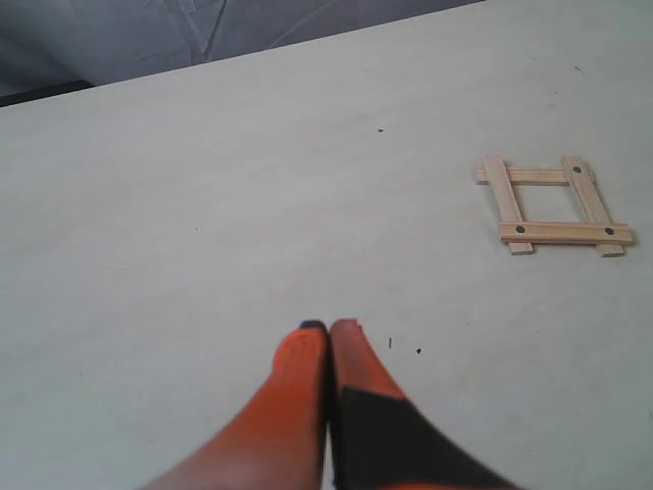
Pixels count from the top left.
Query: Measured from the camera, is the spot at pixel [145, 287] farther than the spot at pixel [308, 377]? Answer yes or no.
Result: Yes
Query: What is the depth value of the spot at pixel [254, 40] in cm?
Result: 77.4
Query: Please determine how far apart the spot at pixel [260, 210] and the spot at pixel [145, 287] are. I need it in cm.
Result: 12.4
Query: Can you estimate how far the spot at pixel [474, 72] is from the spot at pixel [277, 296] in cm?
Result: 37.5
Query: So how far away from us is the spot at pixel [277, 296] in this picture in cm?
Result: 42.0
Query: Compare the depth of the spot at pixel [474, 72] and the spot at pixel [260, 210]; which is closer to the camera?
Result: spot at pixel [260, 210]
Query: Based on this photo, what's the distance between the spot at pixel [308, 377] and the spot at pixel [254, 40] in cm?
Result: 75.8
